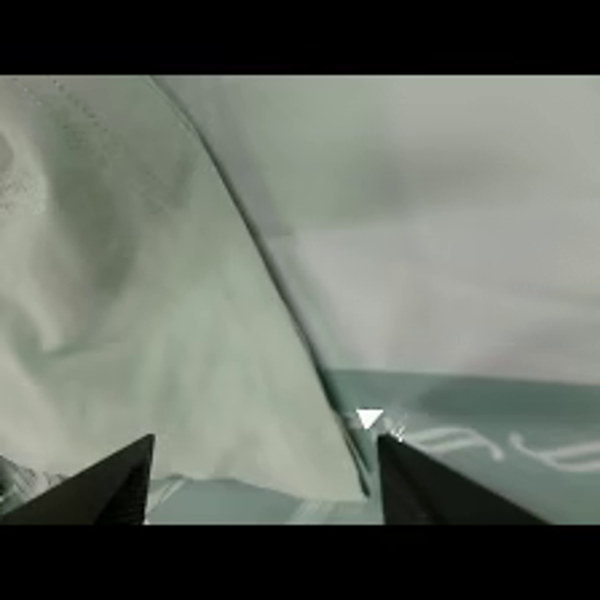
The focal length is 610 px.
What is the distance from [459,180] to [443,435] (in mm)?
72

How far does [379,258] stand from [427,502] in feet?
0.205

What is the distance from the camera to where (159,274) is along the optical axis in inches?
8.22

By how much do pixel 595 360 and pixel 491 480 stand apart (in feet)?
0.163

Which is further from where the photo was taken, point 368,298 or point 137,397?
point 137,397

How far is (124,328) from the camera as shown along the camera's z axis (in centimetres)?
23.7

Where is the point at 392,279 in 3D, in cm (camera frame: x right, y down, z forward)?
(3.3, -1.3, 15.2)

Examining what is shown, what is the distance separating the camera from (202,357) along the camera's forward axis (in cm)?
21.7

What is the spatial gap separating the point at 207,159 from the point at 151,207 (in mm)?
33

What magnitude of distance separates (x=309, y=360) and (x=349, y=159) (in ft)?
0.210

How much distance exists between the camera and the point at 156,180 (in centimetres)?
18.5

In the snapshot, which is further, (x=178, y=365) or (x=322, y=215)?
(x=178, y=365)

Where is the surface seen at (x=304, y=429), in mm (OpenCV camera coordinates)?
(14, 32, 202)

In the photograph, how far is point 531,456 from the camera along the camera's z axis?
155mm

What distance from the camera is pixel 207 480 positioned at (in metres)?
0.260

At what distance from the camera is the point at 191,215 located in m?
0.185

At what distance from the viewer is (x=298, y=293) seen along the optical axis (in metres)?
0.173

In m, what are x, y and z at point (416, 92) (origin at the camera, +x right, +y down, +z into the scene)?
(0.032, -0.050, 0.127)

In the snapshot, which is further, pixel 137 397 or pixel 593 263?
pixel 137 397

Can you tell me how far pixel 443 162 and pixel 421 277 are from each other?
0.028m

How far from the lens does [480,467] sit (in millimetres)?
166
